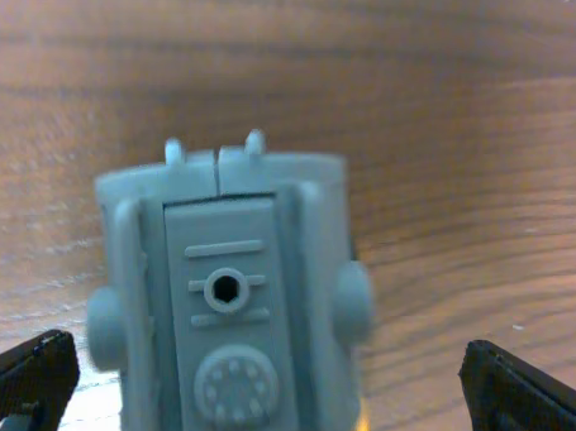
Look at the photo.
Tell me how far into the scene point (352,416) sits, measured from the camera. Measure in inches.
2.8 in
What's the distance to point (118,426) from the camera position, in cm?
12.6 cm
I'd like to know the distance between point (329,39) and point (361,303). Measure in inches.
3.8 in
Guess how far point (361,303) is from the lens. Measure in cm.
6.9 cm
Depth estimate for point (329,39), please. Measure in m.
0.134 m
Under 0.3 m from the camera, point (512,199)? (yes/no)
yes
